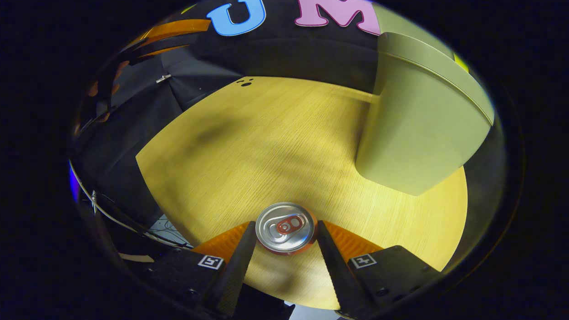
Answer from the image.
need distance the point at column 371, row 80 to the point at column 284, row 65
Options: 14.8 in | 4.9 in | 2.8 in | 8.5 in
14.8 in
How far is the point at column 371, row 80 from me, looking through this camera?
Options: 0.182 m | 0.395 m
0.395 m
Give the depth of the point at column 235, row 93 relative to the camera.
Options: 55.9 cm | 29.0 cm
55.9 cm
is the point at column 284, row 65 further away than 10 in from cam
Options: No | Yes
Yes
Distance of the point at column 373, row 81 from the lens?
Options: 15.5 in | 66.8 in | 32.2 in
15.5 in
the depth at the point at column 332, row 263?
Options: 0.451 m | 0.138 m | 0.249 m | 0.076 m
0.076 m
